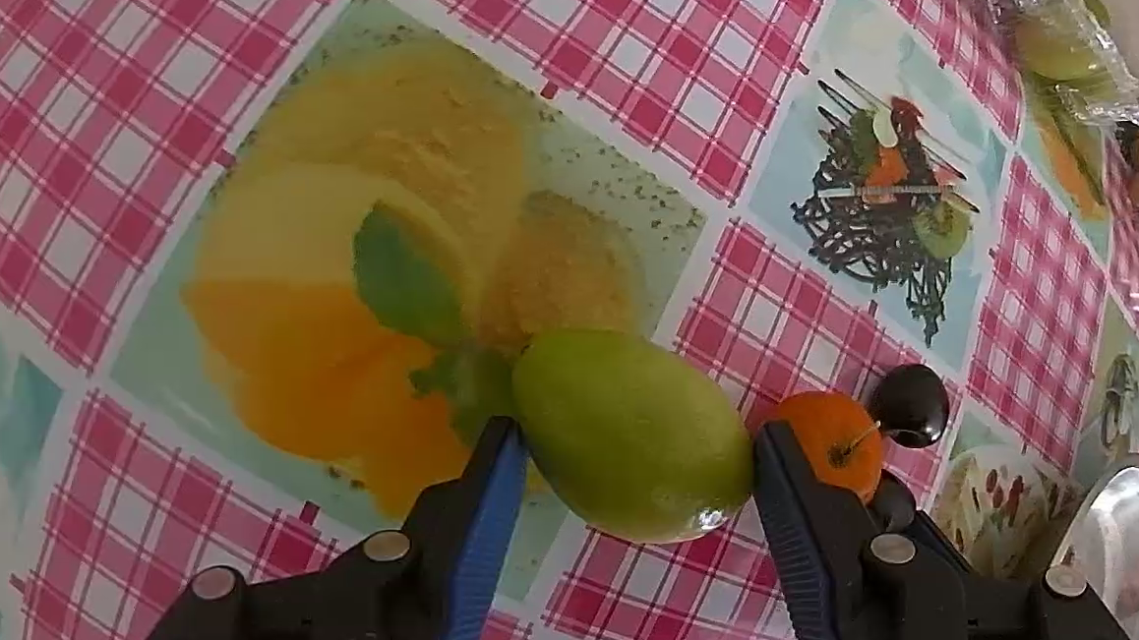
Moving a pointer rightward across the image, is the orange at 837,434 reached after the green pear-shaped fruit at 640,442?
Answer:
yes
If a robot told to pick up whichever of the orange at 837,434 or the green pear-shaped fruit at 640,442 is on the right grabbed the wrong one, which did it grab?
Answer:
the green pear-shaped fruit
